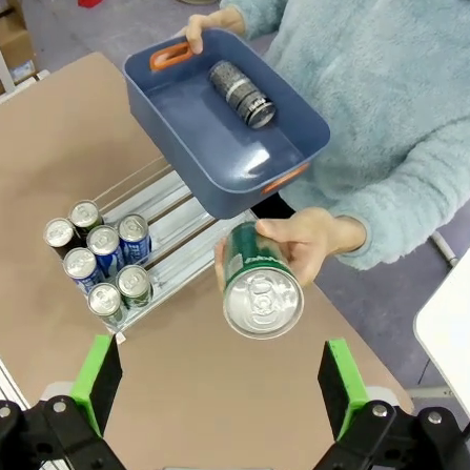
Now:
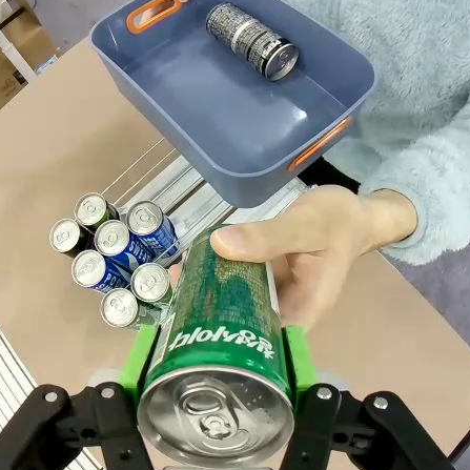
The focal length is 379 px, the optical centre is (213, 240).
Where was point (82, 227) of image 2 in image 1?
[74, 228]
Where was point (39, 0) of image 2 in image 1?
[25, 2]
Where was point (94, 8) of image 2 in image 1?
[75, 22]
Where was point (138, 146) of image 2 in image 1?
[121, 166]
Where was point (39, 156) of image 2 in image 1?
[28, 158]
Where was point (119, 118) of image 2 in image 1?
[106, 138]
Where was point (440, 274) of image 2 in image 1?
[360, 317]
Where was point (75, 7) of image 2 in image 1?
[57, 17]
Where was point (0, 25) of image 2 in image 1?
out of view
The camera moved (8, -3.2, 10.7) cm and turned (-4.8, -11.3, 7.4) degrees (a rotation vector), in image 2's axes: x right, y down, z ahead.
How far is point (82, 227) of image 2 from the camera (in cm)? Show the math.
Same point in image 1: (74, 228)
Lens distortion: too large to triangulate
Estimated depth ≈ 54.8 cm
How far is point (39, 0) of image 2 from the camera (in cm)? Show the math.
Same point in image 1: (25, 2)
Lens distortion: too large to triangulate
Estimated depth ≈ 214.5 cm
